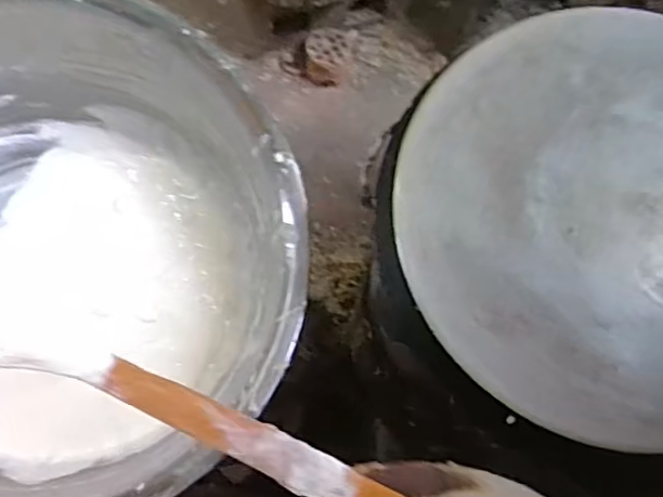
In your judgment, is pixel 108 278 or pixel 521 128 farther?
pixel 108 278

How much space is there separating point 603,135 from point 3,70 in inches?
25.45

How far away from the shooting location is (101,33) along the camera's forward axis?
0.71 metres

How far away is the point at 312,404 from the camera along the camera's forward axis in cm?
110.5

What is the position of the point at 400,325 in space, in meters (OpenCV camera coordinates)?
(0.057, 0.067, 0.547)

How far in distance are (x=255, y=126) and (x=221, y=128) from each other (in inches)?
3.56

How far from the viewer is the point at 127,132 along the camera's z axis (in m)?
0.82

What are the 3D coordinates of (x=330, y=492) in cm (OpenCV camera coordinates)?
(-0.1, 16.7, 42.6)

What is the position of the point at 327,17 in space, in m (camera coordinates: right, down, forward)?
(-0.015, -0.511, 1.518)

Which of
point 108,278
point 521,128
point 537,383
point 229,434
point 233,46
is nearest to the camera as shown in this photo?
point 229,434

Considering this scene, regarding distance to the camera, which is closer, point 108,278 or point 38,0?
point 38,0

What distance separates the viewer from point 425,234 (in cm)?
53.3

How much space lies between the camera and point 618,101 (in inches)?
22.82

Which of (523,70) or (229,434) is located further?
(523,70)

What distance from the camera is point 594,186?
55.8 centimetres

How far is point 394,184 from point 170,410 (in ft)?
0.85

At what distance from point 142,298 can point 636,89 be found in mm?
567

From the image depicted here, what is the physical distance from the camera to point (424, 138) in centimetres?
55.7

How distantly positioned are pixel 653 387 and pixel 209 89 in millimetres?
514

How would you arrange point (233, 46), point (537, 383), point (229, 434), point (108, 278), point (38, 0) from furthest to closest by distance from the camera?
point (233, 46) → point (108, 278) → point (38, 0) → point (537, 383) → point (229, 434)

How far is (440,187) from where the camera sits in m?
0.54

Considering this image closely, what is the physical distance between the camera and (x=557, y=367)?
519mm

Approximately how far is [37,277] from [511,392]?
57.6cm
